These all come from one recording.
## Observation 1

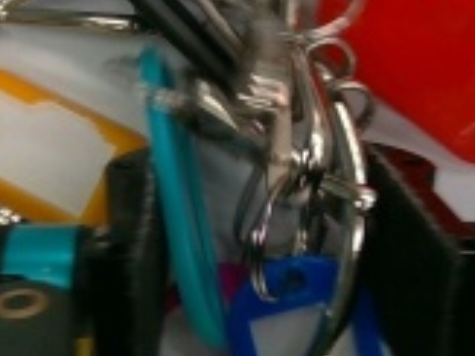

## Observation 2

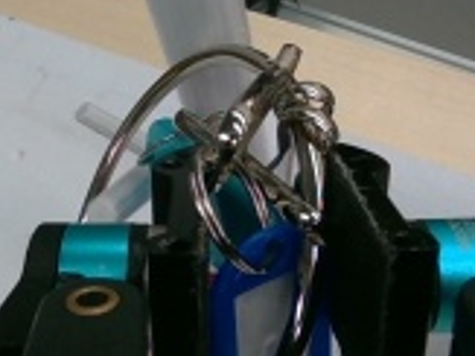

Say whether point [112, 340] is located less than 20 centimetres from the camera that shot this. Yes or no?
yes

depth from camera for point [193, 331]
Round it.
8 centimetres

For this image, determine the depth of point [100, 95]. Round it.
41 centimetres

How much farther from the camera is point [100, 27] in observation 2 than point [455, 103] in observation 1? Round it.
35 centimetres

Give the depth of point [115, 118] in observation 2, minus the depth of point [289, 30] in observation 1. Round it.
31 centimetres

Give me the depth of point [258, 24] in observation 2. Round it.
45 centimetres

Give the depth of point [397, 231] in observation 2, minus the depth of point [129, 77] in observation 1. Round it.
-4 centimetres

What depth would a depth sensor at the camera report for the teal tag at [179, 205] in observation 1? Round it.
8 centimetres

